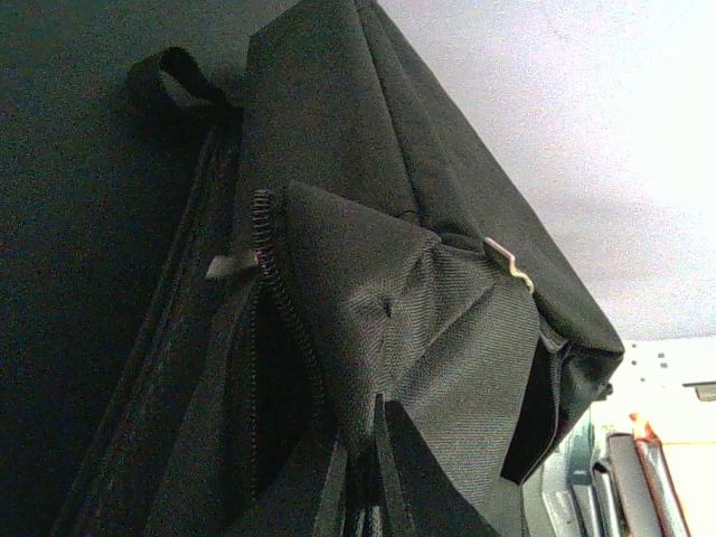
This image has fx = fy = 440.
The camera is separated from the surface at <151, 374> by 21 cm.
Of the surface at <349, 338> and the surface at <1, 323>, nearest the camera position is the surface at <349, 338>.
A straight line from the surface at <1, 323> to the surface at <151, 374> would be 6 cm long.
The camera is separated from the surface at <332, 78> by 20 cm.
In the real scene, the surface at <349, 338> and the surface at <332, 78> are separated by 16 cm, point to point.
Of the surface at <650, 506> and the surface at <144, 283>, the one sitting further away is the surface at <650, 506>.
